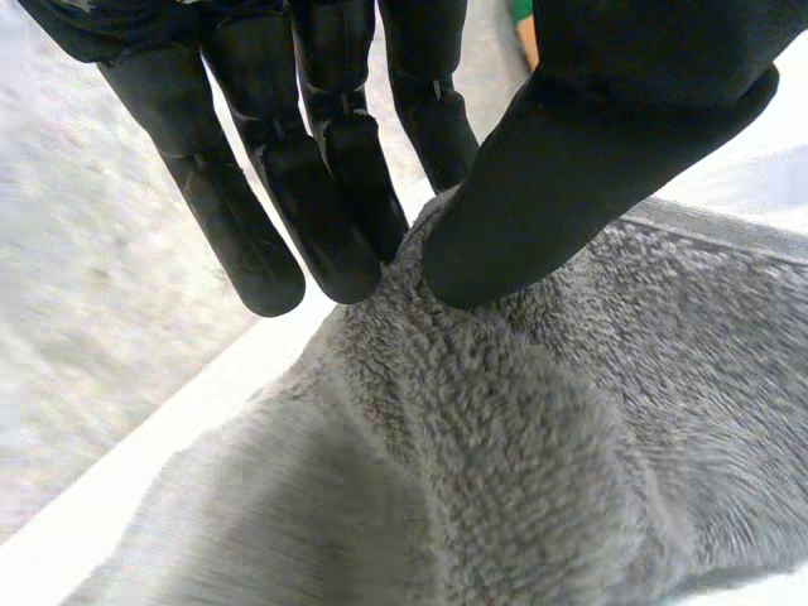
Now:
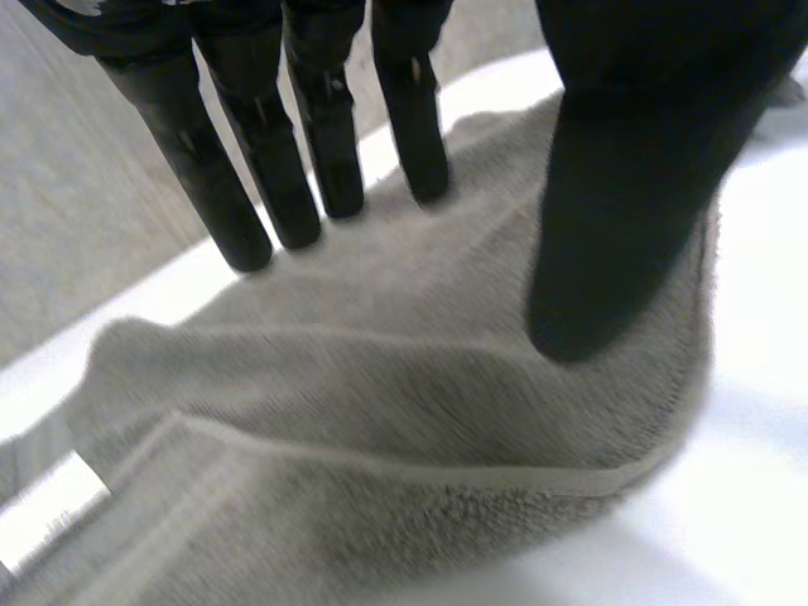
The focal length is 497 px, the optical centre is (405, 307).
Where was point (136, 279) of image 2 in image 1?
[28, 519]
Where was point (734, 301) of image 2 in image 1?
out of view
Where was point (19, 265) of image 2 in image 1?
out of view
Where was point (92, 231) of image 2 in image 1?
out of view
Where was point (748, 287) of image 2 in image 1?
out of view
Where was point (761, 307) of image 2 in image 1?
out of view
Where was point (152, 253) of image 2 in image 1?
[53, 470]
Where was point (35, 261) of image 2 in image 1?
out of view
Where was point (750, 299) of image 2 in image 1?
out of view
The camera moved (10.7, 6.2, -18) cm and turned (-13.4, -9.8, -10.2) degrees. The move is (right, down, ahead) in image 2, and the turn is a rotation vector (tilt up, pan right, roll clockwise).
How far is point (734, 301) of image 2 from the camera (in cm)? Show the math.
Same point in image 1: out of view, so can't triangulate
Depth ≈ 30.1 cm
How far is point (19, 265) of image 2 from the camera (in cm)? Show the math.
Same point in image 1: out of view, so can't triangulate
Depth ≈ 62.3 cm
